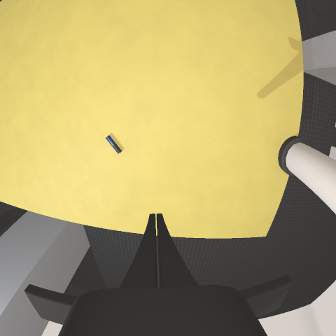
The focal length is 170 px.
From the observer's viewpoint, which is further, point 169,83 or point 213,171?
point 213,171

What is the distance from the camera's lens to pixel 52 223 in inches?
53.55

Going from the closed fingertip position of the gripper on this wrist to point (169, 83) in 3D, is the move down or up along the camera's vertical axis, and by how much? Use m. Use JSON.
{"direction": "up", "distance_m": 0.207}

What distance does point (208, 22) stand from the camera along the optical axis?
241 millimetres

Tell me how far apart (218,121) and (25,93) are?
0.482 meters

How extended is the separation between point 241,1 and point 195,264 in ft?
7.152

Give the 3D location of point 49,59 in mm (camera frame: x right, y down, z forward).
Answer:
(-274, -257, 279)

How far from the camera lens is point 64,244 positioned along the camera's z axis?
1.311 metres

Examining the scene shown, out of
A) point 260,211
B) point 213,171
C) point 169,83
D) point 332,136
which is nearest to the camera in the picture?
point 169,83

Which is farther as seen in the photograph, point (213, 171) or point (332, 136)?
point (332, 136)

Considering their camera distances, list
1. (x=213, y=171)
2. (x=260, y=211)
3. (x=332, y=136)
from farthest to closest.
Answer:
(x=332, y=136) > (x=260, y=211) > (x=213, y=171)

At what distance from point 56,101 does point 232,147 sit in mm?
405

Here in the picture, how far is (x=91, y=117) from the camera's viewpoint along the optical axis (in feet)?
1.090

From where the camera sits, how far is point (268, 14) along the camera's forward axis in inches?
8.40

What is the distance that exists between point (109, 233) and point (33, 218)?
856 mm

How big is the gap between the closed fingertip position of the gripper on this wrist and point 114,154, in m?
0.237

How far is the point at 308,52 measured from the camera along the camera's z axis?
2.555 feet

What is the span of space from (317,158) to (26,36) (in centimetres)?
71.4

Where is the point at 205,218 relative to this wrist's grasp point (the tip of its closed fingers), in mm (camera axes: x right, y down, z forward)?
(105, 75, 245)

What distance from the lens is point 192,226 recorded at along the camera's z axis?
1.386 ft

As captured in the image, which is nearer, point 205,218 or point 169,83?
point 169,83

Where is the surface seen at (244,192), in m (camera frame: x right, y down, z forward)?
(0.180, 0.056, 0.373)

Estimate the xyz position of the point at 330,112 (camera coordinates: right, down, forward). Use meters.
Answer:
(1.502, -0.502, 1.027)

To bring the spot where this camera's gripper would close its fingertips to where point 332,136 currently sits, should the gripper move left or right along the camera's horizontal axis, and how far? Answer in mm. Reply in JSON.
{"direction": "right", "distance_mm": 1614}

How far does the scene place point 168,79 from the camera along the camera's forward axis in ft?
0.967

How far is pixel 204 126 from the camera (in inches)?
12.77

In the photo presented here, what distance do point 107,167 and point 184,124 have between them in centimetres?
19.6
